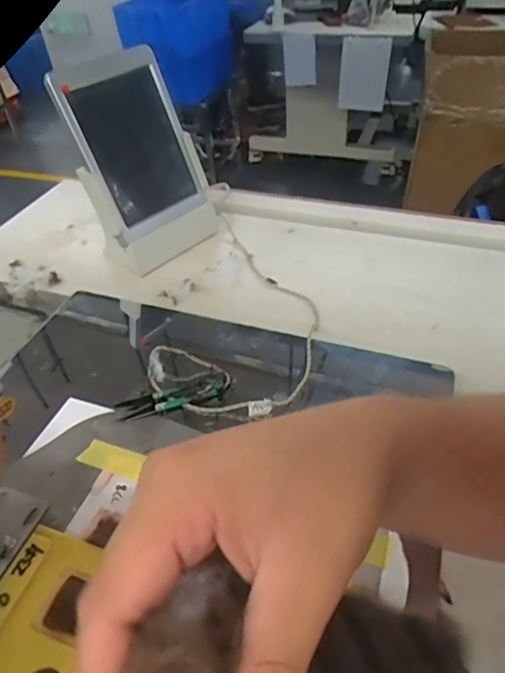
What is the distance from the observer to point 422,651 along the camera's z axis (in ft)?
0.96

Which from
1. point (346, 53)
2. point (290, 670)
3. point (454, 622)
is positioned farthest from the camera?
point (346, 53)

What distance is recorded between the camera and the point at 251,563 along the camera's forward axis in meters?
0.16

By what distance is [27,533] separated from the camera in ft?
1.18

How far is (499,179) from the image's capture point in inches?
30.15

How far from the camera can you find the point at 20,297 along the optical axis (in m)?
0.62

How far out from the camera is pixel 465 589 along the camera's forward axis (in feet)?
1.14

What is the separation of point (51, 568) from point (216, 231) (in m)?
0.49

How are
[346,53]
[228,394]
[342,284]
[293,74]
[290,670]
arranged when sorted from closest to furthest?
[290,670]
[228,394]
[342,284]
[346,53]
[293,74]

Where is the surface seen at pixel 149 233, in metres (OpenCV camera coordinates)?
(-0.138, -0.139, 0.636)

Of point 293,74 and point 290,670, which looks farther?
point 293,74

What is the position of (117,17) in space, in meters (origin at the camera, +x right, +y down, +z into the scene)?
(-0.587, -1.392, 2.064)

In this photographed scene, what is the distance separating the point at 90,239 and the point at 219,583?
650mm

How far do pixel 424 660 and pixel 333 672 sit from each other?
0.06m

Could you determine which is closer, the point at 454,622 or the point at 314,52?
the point at 454,622

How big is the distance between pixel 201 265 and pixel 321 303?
0.600ft

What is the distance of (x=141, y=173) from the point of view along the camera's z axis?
61.9 cm

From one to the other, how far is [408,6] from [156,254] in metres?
2.33

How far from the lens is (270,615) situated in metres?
0.15

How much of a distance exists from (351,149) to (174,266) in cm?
214.6

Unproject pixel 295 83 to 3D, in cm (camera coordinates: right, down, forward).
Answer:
(21.6, -125.8, 235.6)

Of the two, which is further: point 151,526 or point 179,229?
point 179,229

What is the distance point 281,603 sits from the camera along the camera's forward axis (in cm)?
15.4
